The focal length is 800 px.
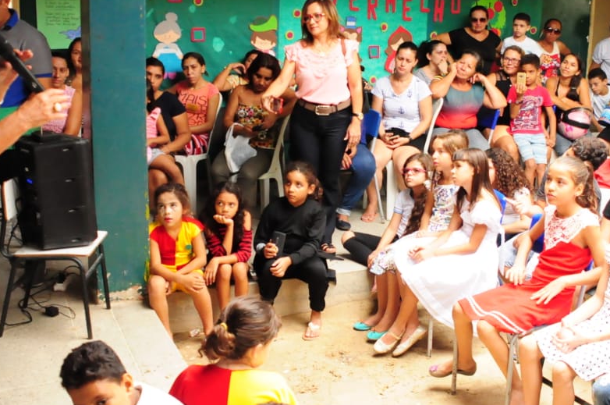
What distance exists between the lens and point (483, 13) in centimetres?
740

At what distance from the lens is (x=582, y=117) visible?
21.7 ft

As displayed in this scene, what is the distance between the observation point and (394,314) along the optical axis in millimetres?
4762

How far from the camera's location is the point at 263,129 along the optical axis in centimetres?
572

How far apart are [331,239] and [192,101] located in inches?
66.2

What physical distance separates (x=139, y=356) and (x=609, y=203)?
101 inches

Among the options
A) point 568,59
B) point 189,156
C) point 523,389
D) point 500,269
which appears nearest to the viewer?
point 523,389

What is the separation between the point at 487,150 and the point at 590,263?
3.76ft

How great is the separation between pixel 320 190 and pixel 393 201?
4.28ft

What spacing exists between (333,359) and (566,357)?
1.49m

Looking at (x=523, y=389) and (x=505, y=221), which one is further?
(x=505, y=221)

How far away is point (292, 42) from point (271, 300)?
3195mm

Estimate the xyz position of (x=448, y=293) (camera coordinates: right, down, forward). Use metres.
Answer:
(0.76, 0.48, 4.24)

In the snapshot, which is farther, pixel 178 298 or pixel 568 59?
pixel 568 59

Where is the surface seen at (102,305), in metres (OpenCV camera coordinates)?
(-1.07, 0.54, 4.25)

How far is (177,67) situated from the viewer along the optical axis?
675 centimetres

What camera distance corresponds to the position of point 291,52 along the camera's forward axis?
16.8 ft

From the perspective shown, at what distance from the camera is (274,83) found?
507 centimetres

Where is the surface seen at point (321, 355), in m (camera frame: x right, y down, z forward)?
(0.09, 0.86, 4.55)

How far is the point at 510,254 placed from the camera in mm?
4561

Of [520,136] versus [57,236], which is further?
[520,136]

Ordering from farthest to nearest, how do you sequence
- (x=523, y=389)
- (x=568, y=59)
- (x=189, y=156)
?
1. (x=568, y=59)
2. (x=189, y=156)
3. (x=523, y=389)

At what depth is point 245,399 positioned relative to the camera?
2232 mm
